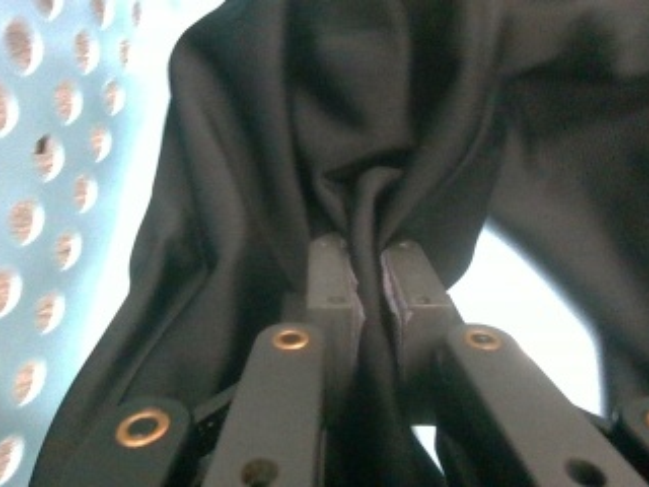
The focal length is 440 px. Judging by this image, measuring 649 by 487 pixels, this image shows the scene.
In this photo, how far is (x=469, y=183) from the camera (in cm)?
11.1

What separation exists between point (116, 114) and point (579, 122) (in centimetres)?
11.8

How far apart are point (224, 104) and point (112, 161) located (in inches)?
1.16

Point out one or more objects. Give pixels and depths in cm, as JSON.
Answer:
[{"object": "black cloth", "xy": [538, 153], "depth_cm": 11.9}]

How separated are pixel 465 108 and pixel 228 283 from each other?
0.064 metres

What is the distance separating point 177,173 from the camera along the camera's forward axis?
0.105m

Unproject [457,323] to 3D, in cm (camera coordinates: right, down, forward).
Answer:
(2.3, 1.4, 7.8)

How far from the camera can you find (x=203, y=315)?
92 mm

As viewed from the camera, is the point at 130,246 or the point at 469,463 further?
the point at 130,246

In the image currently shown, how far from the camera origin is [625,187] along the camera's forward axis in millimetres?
118

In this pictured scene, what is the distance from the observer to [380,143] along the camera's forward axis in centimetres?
10.2

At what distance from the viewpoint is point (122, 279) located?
0.335 ft

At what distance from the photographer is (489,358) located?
6.5 cm

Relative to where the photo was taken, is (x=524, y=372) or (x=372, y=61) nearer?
(x=524, y=372)

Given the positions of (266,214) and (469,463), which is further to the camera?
(266,214)

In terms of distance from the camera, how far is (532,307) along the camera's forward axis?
4.60 inches

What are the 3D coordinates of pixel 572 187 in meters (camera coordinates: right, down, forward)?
(0.067, -0.015, 0.119)

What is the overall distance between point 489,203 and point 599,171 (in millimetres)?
31
